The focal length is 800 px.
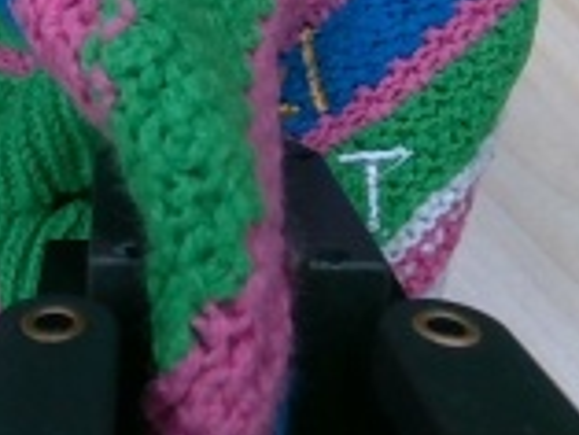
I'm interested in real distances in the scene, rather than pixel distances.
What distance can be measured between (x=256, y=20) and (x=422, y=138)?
0.104 feet

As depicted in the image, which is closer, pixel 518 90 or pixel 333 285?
pixel 333 285

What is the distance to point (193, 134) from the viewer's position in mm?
69

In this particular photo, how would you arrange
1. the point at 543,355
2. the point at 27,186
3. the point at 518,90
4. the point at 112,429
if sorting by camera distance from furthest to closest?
the point at 518,90 → the point at 543,355 → the point at 27,186 → the point at 112,429

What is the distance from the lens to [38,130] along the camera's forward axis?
97mm

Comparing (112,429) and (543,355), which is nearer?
(112,429)

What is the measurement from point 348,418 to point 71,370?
0.099ft

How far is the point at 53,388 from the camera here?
2.36 inches

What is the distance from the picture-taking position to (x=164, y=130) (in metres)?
0.069

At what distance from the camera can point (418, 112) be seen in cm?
10.6

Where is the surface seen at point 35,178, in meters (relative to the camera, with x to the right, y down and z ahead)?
(-0.033, -0.005, 0.100)

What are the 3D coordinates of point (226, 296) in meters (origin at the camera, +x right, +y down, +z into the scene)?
(-0.005, 0.007, 0.068)

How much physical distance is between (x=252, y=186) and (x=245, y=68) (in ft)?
0.048

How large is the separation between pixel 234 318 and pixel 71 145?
0.131 ft

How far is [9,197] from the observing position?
103 mm

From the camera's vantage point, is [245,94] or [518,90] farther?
[518,90]

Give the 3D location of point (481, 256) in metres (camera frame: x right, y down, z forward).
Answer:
(0.051, 0.010, 0.240)

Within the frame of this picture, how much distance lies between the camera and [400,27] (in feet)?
0.342

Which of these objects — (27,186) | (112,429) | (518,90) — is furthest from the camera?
(518,90)

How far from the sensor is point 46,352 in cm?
6.4

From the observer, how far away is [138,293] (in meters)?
0.074
